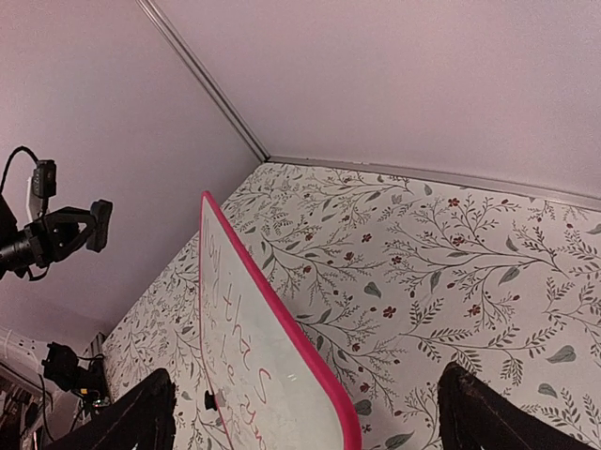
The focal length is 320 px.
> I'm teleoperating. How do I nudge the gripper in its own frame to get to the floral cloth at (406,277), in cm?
It's 13.6 centimeters to the right, 14.7 centimeters down and 27.1 centimeters forward.
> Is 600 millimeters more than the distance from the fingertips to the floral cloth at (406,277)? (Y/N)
Y
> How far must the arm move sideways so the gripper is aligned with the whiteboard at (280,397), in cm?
1.4 centimeters to the left, more or less.
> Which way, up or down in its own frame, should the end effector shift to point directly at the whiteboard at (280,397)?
To aim directly at the whiteboard at (280,397), the end effector must shift, in its own frame, down.
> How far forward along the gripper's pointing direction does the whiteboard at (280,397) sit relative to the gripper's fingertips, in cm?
Approximately 4.7 centimeters.
